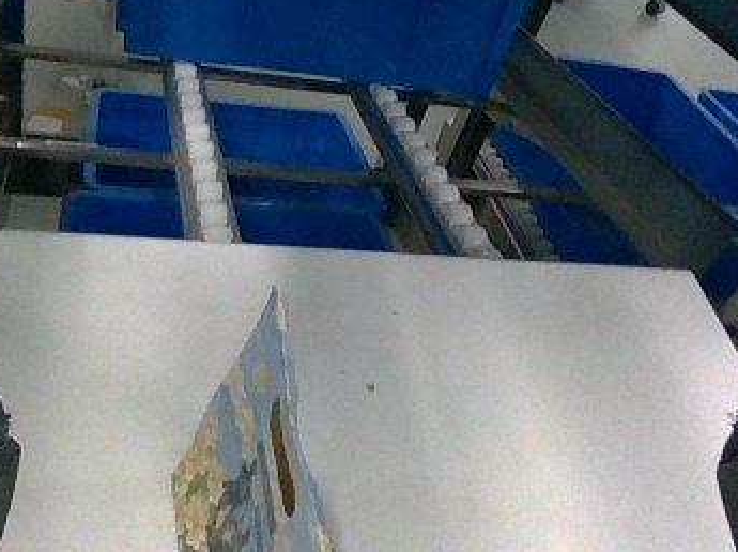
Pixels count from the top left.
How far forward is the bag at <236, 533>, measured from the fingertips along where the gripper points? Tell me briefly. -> 16.4 cm from the fingertips.
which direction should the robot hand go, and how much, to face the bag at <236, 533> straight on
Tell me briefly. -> You'd go 3.2 cm to the left and 20.9 cm down.
